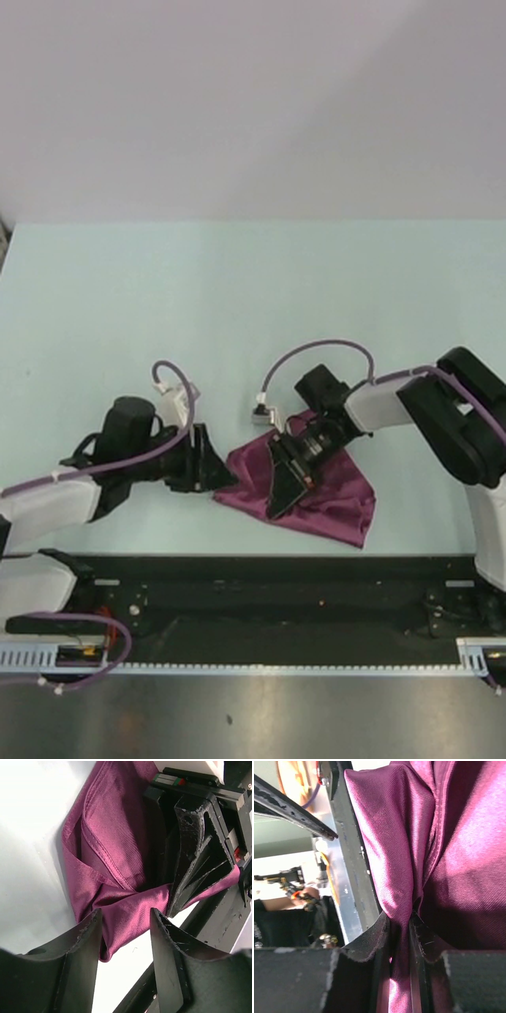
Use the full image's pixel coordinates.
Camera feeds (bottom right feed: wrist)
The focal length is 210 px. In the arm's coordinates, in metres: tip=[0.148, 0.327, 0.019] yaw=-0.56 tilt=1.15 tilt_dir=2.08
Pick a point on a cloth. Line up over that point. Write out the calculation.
Cloth: pixel (484, 839)
Spot straight below the gripper: (414, 905)
Offset right in the image ≈ 0.055 m
Offset up in the image ≈ 0.059 m
Image right, in the arm's axes = (cos(yaw), sin(yaw)) = (cos(-0.56), sin(-0.56)) = (0.847, -0.531)
Image up, in the arm's axes = (-sin(yaw), cos(yaw)) = (0.531, 0.847)
Move = offset right · image right + offset up · image up = 0.055 · (0.847, -0.531) + 0.059 · (0.531, 0.847) = (0.078, 0.021) m
New position = tip + move = (0.148, 0.327) + (0.078, 0.021) = (0.226, 0.348) m
Length of the move = √(0.078² + 0.021²) = 0.081 m
Lined up before the move (within 0.02 m)? 0.081 ≥ 0.02, so no
